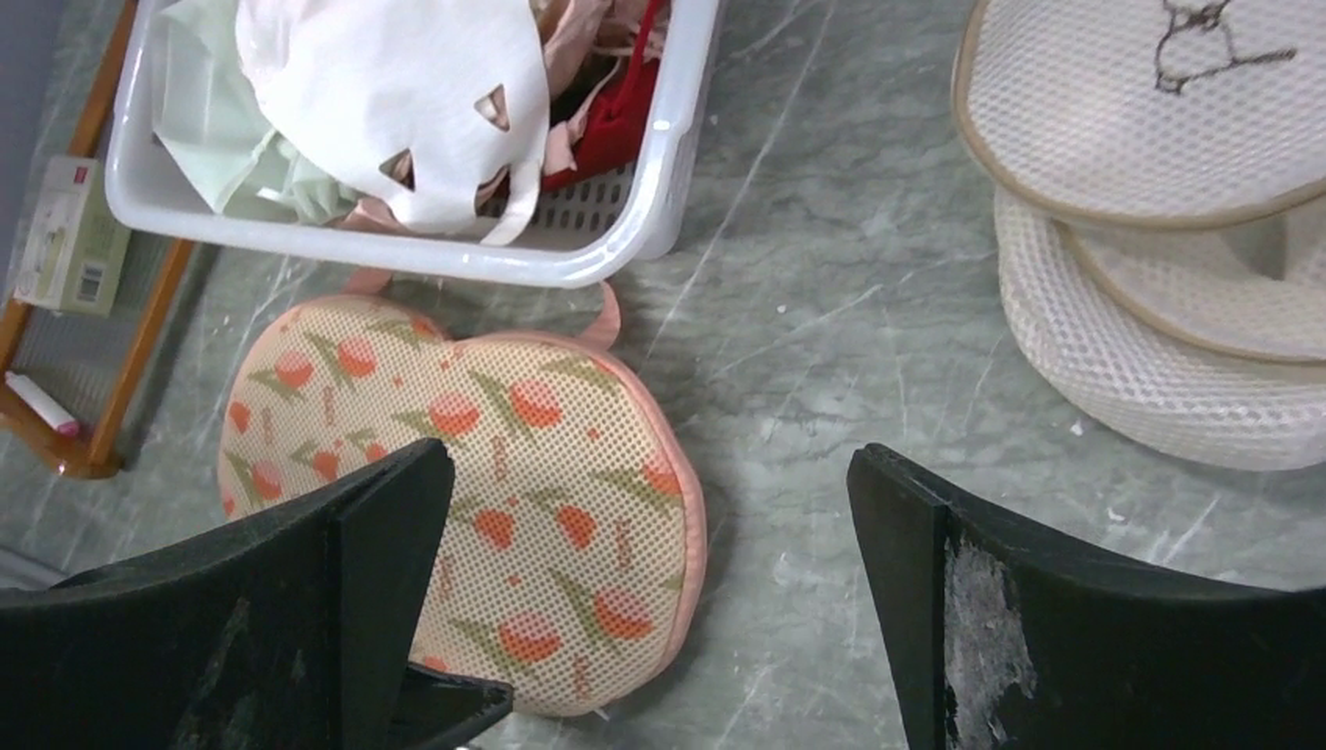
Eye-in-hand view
Operator: Need the box at x=71, y=264's length. Give it in inches. A rough figure will do.
Robot: 4
Operator: Pick the farther one: the laundry bag at x=568, y=569 or the box at x=71, y=264.
Robot: box
